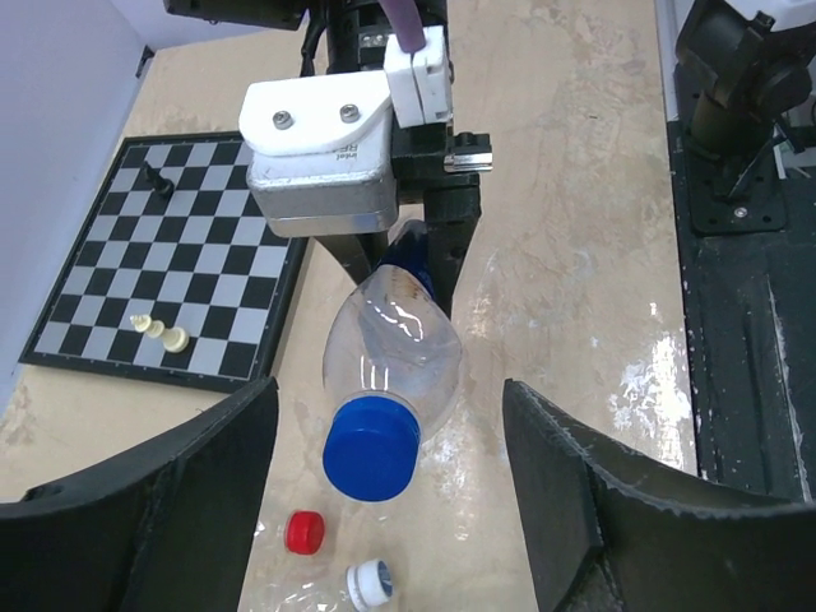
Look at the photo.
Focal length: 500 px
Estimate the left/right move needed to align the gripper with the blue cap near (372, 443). Left by 4 millimeters
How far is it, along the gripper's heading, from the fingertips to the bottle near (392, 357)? 29 millimeters
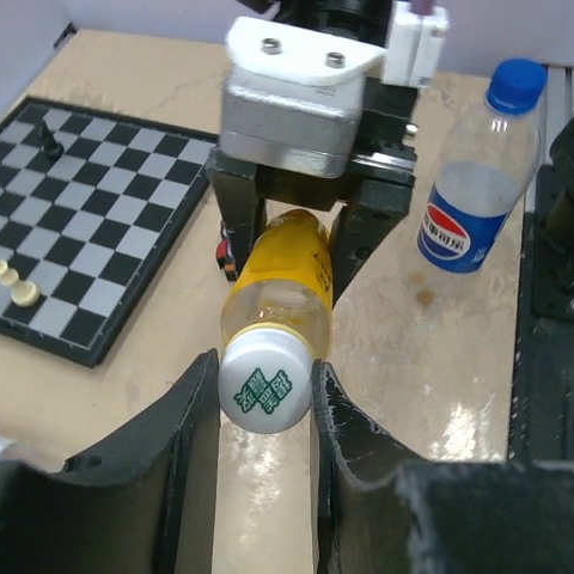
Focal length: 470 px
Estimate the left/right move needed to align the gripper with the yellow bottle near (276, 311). Right by 3 millimeters
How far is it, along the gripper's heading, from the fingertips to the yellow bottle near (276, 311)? 20 millimeters
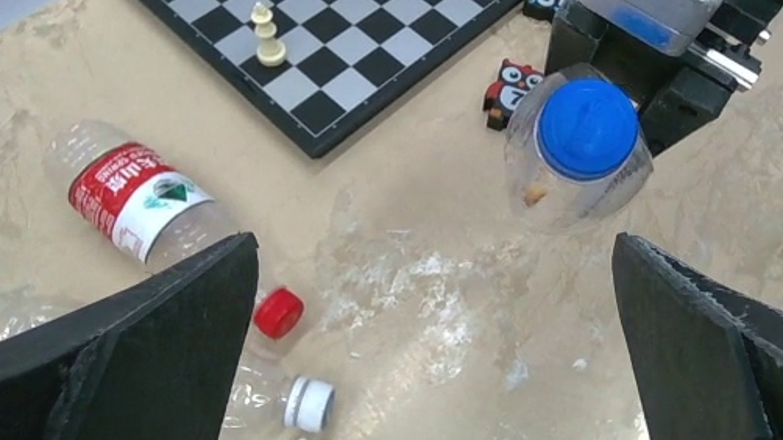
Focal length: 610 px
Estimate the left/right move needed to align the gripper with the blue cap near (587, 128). Right by 44 millimeters
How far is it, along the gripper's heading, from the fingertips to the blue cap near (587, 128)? 44 millimeters
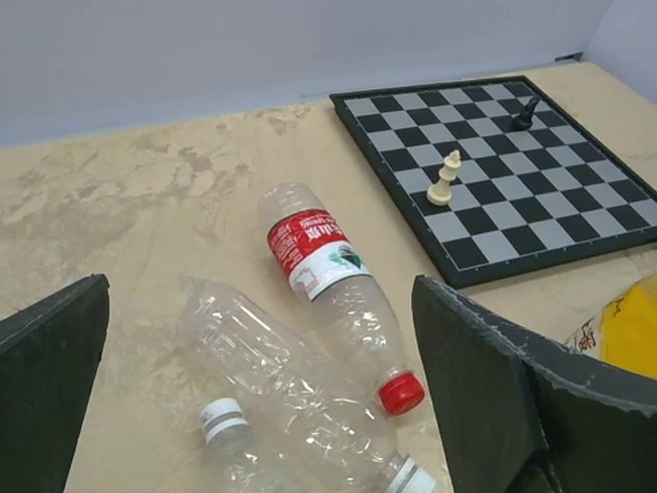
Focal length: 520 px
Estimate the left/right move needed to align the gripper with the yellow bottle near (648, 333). Right by 210 millimeters
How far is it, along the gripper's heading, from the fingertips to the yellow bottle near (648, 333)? 56 millimeters
